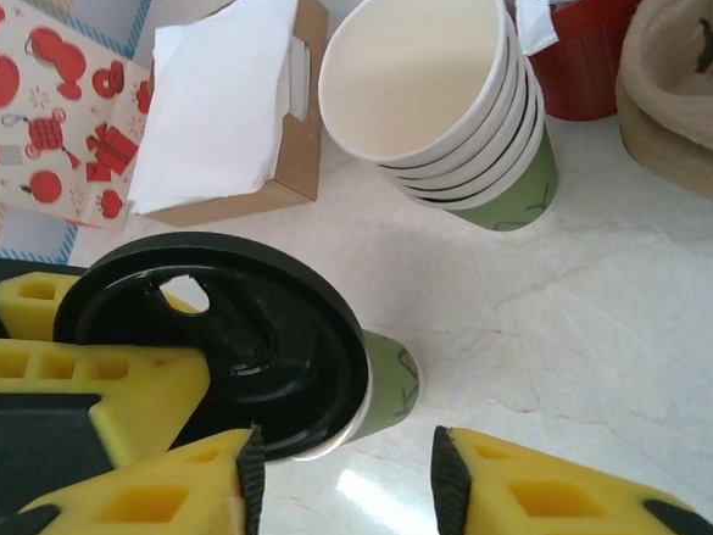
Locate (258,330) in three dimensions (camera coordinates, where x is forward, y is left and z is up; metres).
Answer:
(0.158, 0.032, -0.021)

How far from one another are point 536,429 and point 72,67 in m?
0.591

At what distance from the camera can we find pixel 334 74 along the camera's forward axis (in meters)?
0.228

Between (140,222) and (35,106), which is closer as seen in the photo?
(35,106)

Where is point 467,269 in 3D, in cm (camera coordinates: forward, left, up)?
(35.3, -8.1, -0.2)

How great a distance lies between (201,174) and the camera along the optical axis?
0.445 meters

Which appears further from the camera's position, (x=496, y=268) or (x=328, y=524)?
(x=328, y=524)

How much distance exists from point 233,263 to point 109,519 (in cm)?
6.7

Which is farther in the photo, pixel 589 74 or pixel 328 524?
pixel 328 524

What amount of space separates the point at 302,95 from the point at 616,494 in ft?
1.378

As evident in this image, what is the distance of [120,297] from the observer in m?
0.127

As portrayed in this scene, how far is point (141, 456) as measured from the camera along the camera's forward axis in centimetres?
12.6

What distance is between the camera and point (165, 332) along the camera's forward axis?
15.3 cm

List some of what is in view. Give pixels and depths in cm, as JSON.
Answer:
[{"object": "shallow brown cardboard box", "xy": [306, 51], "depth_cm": 44.1}, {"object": "flat round black lid", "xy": [229, 336], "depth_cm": 15.8}]

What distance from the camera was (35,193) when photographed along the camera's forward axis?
1.719ft

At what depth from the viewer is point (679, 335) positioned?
27.7 centimetres

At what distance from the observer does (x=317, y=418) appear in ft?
0.581

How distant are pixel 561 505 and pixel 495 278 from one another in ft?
0.917
